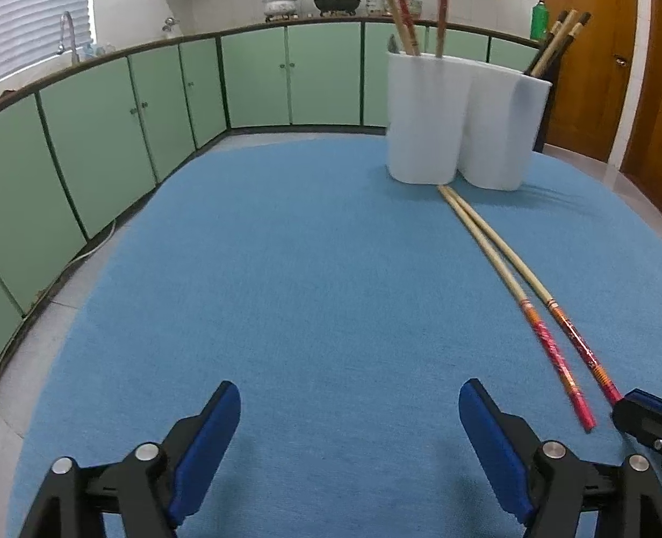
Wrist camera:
Could you figure out which of the spot at column 599, row 152 and the spot at column 278, row 502 is farther away?
The spot at column 599, row 152.
Who's closer to the camera, the blue cloth at column 296, row 278 or the spot at column 238, row 207?
The blue cloth at column 296, row 278.
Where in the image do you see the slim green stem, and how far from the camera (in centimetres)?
Not visible.
Judging from the image, how far is the spot at column 264, row 125 from the spot at column 517, row 490? Round it.
232 cm.
What's the distance to the white two-part utensil holder from the camera position? Round it.
25 cm.
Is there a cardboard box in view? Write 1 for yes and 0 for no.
0
